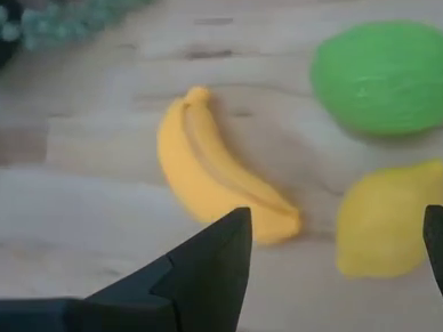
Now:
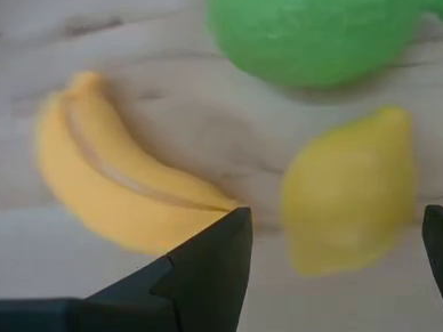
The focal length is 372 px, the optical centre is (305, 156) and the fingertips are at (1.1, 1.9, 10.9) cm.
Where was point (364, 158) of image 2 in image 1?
[407, 194]
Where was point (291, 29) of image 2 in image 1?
[374, 92]
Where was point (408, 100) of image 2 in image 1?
out of view
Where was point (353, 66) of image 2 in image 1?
[412, 124]
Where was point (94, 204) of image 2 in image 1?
[193, 190]
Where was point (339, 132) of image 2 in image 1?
[394, 171]
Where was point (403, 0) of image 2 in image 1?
out of view
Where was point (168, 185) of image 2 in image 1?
[248, 186]
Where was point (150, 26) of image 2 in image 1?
[255, 62]
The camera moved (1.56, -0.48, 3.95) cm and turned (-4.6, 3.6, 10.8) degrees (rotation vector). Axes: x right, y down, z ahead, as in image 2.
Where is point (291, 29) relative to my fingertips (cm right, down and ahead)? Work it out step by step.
Match in image 1: (374, 92)
Lens distortion: small
With the camera's turn undone = (374, 92) rotated by (4.6, -3.6, -10.8) degrees = (335, 52)
Shift in x = 335 - 291 = 44 px
Pixels from centre = 335 - 305 = 30 px
Depth = (focal length * move right - pixels from centre * move ahead) / shift = (372 * 1.56 - 30 * 3.95) / 44 = (580.32 - 118.5) / 44 = 461.82 / 44 = 10.5 cm
Right of the camera = (x - centre x) * depth / focal length = (291 - 305) * 10.5 / 372 = -0.4 cm
Down from the camera = (y - centre y) * depth / focal length = (29 - 156) * 10.5 / 372 = -3.6 cm
From the fingertips = (right, down, depth) - fingertips = (-0.4, -3.6, 10.5) - (1.1, 1.9, 10.9) = (-1.5, -5.5, -0.4) cm
Would the fingertips close on that exact spot? no
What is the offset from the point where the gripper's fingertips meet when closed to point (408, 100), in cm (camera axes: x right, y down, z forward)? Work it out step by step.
Match in image 1: out of view, so can't triangulate
Depth: about 14.2 cm
Right of the camera = (x - centre x) * depth / focal length = (408 - 305) * 14.2 / 372 = 3.9 cm
Down from the camera = (y - centre y) * depth / focal length = (100 - 156) * 14.2 / 372 = -2.1 cm
From the fingertips = (right, down, depth) - fingertips = (3.9, -2.1, 14.2) - (1.1, 1.9, 10.9) = (2.8, -4.0, 3.3) cm
Would the fingertips close on that exact spot? no
